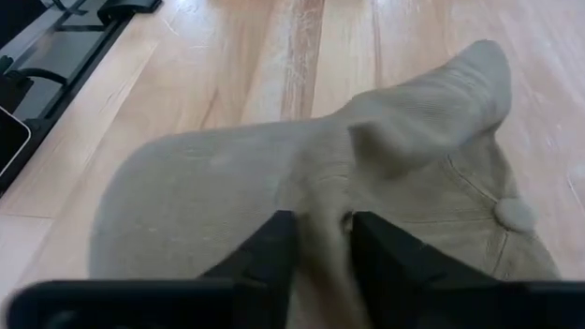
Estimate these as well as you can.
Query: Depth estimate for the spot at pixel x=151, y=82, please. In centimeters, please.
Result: around 23.8 centimeters
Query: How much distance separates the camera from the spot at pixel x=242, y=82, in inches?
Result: around 9.0 inches
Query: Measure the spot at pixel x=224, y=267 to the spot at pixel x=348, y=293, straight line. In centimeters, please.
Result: around 5.7 centimeters
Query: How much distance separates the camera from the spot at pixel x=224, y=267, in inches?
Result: around 2.5 inches
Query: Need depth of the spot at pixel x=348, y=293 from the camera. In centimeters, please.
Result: around 10.5 centimeters
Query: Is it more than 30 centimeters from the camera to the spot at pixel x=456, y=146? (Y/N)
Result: N
